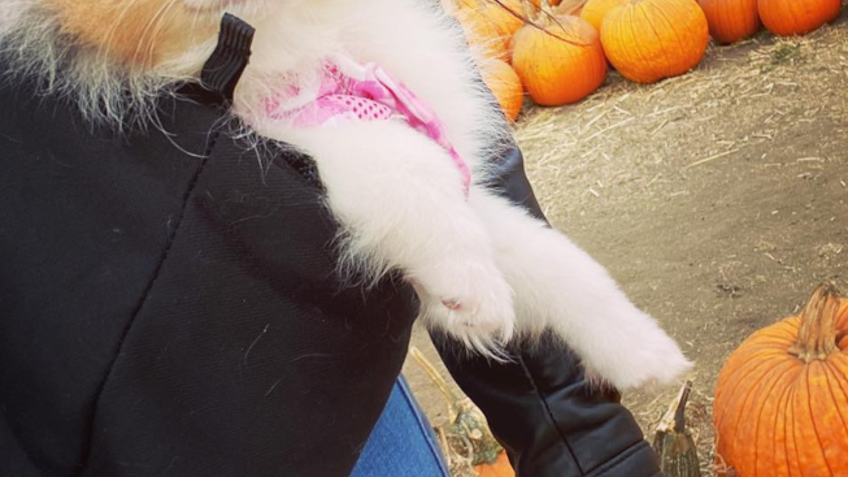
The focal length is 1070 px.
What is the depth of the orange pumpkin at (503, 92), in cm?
535.2
